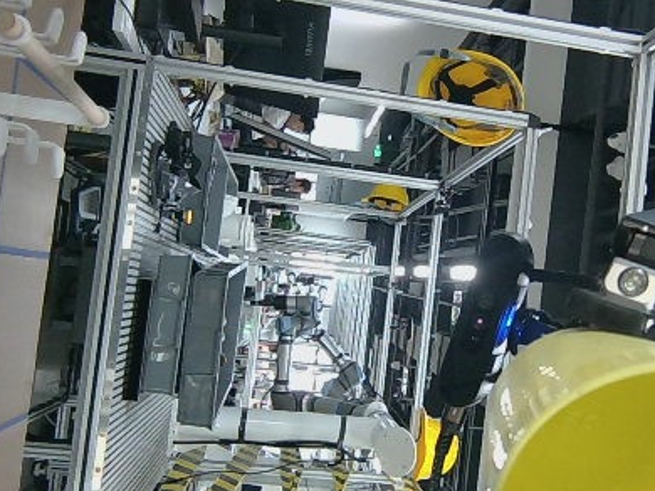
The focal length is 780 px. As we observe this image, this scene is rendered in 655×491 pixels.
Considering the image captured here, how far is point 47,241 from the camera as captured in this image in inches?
47.70

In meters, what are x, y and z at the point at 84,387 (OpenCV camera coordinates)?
(-0.530, 0.313, 1.773)

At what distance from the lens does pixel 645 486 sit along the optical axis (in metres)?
0.23

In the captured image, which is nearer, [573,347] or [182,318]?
[573,347]

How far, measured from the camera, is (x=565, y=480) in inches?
8.84

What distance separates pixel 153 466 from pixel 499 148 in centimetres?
150.9

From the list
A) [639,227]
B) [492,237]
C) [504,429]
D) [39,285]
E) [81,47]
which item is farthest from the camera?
[39,285]

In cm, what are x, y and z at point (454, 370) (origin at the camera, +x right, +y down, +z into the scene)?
(6.4, 6.4, 39.1)

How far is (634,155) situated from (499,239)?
96.2 cm

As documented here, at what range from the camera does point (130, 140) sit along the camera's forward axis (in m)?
1.81

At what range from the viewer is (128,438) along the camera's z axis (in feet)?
6.86

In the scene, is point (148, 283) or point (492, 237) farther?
point (148, 283)

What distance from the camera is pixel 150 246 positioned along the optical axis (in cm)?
200.0

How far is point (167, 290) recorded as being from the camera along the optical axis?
1.97m

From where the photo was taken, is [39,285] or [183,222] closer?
[39,285]

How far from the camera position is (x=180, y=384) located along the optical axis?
1.98 m

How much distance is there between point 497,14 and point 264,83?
71.2 cm

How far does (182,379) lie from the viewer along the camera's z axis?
1983 millimetres

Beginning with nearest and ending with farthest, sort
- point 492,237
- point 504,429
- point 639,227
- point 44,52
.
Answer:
point 504,429
point 639,227
point 492,237
point 44,52

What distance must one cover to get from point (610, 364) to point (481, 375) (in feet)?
0.61

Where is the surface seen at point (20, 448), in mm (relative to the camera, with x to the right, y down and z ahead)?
(-450, 300, 1199)

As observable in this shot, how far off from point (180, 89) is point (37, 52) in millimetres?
1809

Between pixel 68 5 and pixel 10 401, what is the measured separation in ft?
1.86
